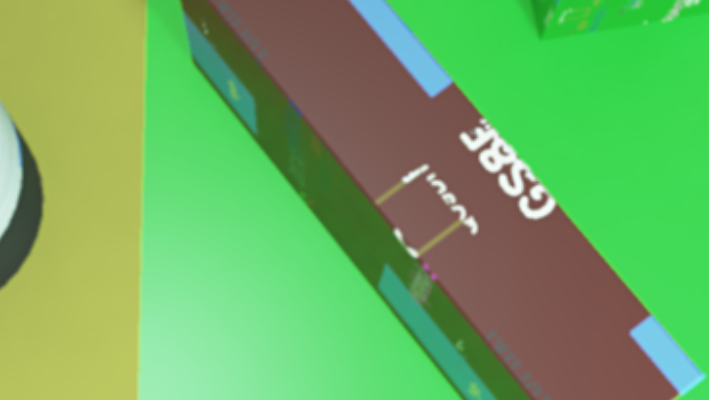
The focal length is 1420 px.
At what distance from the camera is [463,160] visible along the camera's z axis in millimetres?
379

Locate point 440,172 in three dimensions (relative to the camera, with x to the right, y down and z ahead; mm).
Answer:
(22, -7, 378)

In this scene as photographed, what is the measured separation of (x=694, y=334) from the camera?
46.1 centimetres

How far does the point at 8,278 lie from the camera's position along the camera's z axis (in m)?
0.45

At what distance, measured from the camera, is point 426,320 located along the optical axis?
0.42m

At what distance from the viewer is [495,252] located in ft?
1.23

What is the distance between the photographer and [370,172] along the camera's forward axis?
0.38 metres

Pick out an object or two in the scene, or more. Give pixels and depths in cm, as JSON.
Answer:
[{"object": "box", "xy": [422, 192], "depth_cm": 37.7}]

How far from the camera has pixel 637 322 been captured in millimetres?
371

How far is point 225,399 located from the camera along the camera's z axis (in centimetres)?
45.0
